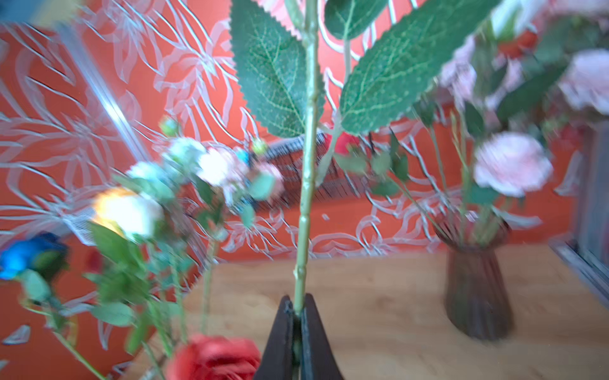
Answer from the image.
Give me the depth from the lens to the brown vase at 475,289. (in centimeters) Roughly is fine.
approximately 36 cm
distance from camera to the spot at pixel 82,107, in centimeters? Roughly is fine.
approximately 70 cm
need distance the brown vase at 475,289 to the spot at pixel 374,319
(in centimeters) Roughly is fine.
approximately 22 cm
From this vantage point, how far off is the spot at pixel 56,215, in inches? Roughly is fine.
approximately 24 in
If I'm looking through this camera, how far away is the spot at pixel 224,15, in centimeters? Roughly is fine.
approximately 52 cm
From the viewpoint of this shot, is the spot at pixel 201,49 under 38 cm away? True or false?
false
